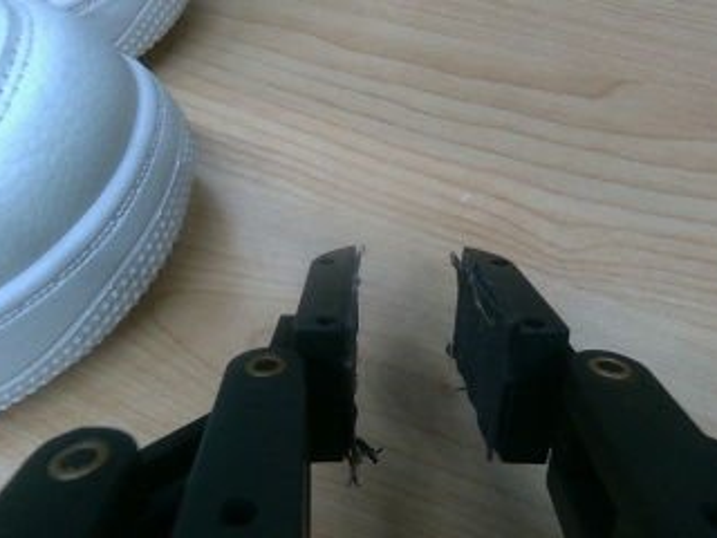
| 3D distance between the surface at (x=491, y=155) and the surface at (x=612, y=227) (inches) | 1.6 |
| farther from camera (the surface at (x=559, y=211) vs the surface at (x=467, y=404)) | surface at (x=559, y=211) |
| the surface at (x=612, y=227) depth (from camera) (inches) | 5.4 |
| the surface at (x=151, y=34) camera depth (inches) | 6.2 |
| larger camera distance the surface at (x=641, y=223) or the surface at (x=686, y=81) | surface at (x=686, y=81) |
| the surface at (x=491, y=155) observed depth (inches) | 5.9 |
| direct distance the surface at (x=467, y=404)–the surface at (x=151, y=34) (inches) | 5.8 |
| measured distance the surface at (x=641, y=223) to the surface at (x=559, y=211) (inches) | 0.9 |
